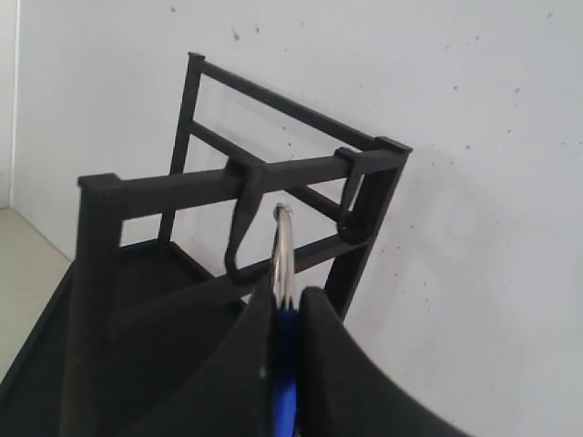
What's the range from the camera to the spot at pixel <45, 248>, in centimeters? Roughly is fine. 72 centimeters from the camera.
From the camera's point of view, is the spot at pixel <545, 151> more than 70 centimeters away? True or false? False.
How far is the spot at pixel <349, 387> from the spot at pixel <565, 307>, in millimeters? Around 294 millimeters, point to point.
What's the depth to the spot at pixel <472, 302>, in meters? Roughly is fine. Depth: 0.34 meters.
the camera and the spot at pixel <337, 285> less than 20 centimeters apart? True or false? False.
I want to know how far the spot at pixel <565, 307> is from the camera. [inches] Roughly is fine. Close to 12 inches.
